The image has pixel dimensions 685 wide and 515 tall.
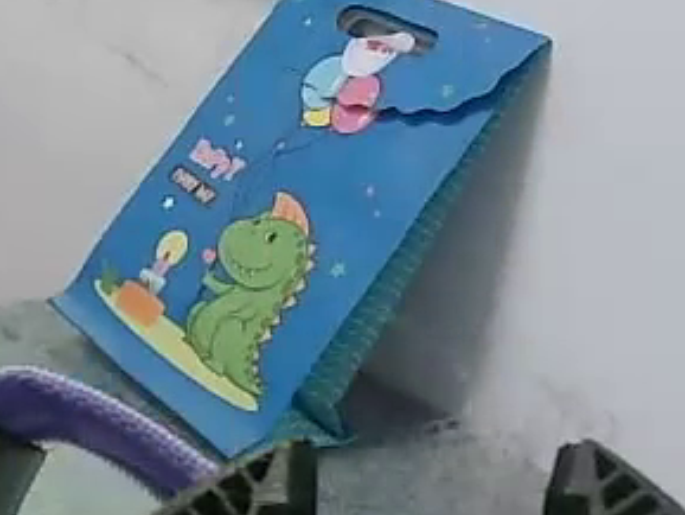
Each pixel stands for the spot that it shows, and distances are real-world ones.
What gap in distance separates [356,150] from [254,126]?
79mm

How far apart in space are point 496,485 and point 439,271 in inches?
5.20

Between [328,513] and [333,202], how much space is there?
0.16m

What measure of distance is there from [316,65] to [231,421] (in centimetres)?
21.3

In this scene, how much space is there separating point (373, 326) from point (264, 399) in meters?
0.07

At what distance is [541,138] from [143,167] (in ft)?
1.23

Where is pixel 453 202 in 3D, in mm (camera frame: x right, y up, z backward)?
(63, 31, -602)

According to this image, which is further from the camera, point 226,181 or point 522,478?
point 226,181

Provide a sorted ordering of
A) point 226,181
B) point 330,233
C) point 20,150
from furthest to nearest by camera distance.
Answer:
point 20,150, point 226,181, point 330,233

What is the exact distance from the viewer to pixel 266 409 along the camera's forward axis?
0.53 meters

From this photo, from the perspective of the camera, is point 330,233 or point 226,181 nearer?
point 330,233

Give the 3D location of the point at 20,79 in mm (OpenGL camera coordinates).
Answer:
(-284, 157, -968)

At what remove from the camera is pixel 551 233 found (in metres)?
0.56

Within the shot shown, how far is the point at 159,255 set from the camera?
24.42 inches

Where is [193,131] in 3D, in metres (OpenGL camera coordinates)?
(-0.090, 0.076, -0.652)

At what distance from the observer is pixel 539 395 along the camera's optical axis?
0.57 meters

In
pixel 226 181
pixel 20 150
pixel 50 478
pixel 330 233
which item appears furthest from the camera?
pixel 20 150

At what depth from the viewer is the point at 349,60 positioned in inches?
23.79

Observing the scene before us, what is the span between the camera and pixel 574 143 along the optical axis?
0.54 metres

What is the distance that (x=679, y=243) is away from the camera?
19.79 inches

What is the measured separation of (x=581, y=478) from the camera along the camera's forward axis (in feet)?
0.39

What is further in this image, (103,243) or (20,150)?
(20,150)

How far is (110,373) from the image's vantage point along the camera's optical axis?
24.15 inches
